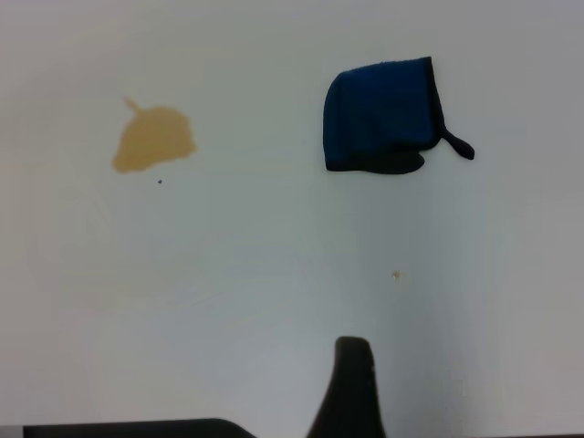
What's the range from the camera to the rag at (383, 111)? 58.4 centimeters
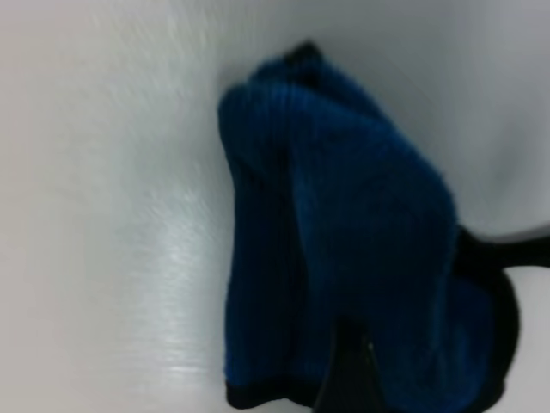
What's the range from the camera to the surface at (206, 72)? 15.0 centimeters
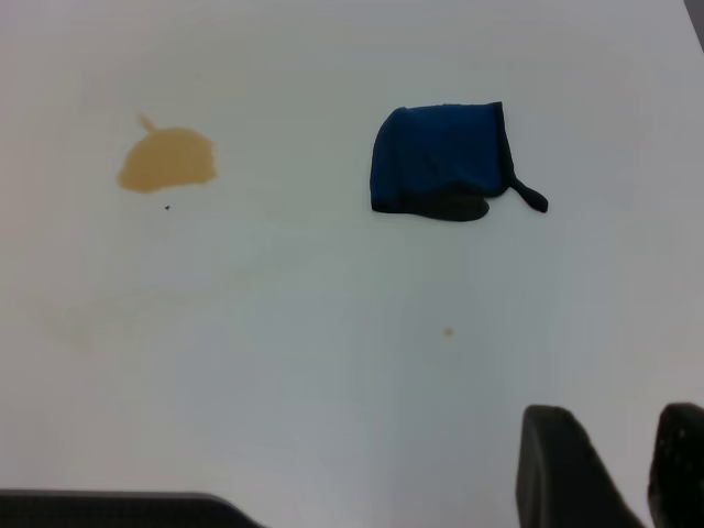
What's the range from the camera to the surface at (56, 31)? 71.0 centimeters
